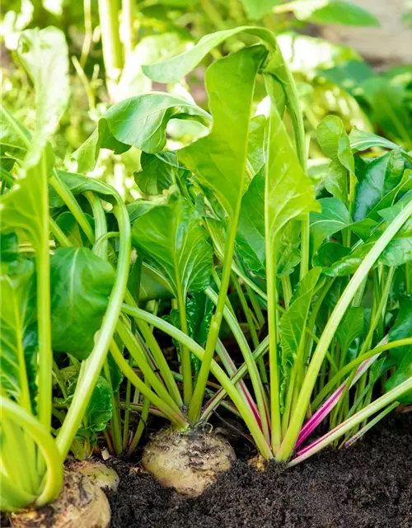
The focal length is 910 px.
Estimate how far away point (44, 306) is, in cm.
85.1
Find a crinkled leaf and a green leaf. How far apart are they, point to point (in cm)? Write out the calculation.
Crinkled leaf: at (45, 79), depth ≈ 87.8 cm
Green leaf: at (232, 116), depth ≈ 88.0 cm
Gap in the image plane ≈ 18.4 cm
Depth gap = 88.0 - 87.8 = 0.2 cm
Total distance = √(gap in the image plane² + depth gap²) = √(18.4² + 0.2²) = 18.4 cm
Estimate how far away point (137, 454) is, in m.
1.091
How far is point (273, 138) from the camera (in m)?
0.892
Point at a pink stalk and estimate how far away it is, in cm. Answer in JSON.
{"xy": [330, 403], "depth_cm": 107.4}
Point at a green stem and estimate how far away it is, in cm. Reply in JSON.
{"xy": [45, 308], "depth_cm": 85.2}
